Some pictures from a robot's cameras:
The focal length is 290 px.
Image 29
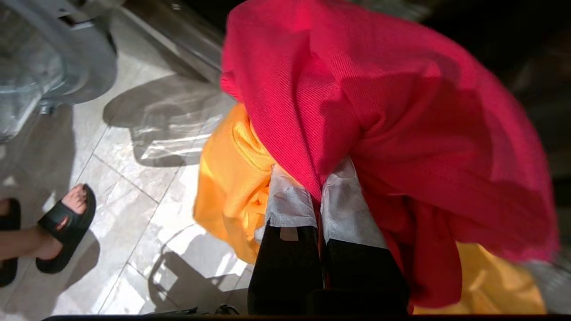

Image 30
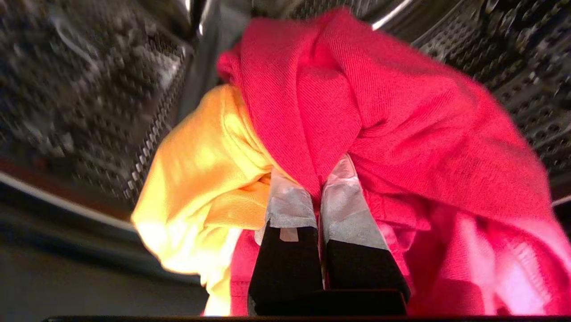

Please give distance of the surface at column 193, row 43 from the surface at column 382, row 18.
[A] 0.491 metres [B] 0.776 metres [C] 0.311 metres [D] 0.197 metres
[C]
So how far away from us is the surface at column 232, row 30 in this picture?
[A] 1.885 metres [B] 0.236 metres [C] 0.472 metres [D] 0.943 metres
[C]
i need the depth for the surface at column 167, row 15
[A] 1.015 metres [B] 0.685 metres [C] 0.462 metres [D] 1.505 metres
[C]
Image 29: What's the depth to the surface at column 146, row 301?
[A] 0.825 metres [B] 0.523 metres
[A]
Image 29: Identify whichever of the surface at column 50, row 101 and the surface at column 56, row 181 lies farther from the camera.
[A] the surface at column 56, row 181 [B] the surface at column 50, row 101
[A]
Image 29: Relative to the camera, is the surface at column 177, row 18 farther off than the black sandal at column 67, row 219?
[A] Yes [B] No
[B]
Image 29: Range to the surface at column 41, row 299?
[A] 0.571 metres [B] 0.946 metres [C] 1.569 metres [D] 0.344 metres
[B]
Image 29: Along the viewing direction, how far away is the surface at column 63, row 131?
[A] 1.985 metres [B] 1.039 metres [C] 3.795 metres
[B]
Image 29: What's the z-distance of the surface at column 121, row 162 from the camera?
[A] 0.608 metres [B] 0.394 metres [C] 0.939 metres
[C]
